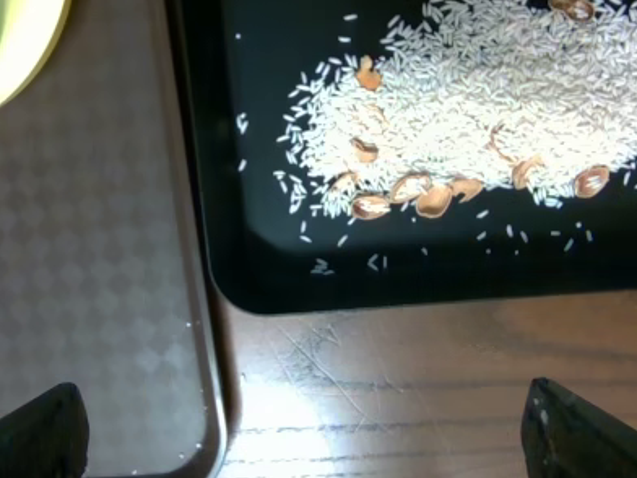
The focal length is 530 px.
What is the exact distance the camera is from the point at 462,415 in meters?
0.28

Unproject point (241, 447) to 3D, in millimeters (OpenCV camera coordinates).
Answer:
(-44, 118, 296)

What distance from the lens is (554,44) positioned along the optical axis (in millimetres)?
255

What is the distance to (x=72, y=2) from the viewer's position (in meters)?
0.27

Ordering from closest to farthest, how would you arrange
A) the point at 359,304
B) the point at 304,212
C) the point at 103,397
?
the point at 359,304 < the point at 304,212 < the point at 103,397

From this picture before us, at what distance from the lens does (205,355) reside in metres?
0.29

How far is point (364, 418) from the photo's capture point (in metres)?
0.29

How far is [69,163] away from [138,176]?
0.134 ft

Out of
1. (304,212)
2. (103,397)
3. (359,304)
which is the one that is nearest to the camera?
(359,304)

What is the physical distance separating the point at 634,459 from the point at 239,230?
8.78 inches

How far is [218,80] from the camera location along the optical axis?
0.877ft

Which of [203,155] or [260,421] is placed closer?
[203,155]

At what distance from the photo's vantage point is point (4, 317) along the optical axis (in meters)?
0.29

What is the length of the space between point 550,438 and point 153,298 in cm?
23.5

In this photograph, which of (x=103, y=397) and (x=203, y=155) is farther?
(x=103, y=397)

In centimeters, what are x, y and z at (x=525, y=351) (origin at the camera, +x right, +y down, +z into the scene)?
(10.7, 5.9, 27.9)

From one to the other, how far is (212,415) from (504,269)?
0.573 feet

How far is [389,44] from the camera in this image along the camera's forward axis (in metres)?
0.26

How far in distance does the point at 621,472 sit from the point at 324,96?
224 mm

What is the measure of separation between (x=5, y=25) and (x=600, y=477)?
320 mm

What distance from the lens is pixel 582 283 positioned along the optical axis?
25.5 cm

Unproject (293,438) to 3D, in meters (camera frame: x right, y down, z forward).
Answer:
(-0.014, 0.111, 0.293)

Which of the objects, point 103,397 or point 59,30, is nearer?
point 59,30
